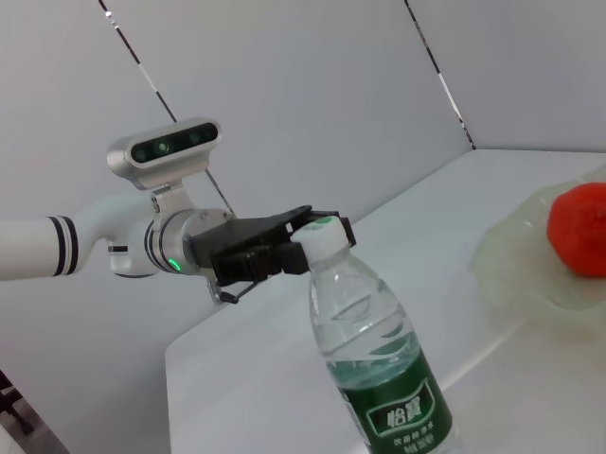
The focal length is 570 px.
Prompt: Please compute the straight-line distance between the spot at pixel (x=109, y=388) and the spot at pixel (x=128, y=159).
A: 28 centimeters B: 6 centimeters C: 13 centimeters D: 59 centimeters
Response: D: 59 centimeters

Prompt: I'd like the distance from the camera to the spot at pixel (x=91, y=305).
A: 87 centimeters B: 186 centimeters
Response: A: 87 centimeters

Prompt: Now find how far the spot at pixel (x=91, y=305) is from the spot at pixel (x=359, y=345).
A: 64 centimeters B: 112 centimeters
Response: A: 64 centimeters

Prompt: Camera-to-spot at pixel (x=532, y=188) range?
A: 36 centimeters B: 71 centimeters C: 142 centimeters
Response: B: 71 centimeters

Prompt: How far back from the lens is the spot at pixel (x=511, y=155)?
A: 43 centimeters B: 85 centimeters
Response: B: 85 centimeters

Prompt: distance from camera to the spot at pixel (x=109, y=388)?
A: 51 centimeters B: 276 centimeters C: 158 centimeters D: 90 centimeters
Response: D: 90 centimeters

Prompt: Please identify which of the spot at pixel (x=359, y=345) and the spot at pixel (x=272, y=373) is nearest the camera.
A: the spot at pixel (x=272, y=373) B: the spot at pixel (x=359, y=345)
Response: B: the spot at pixel (x=359, y=345)

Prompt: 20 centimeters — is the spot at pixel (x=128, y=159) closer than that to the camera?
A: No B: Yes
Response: A: No

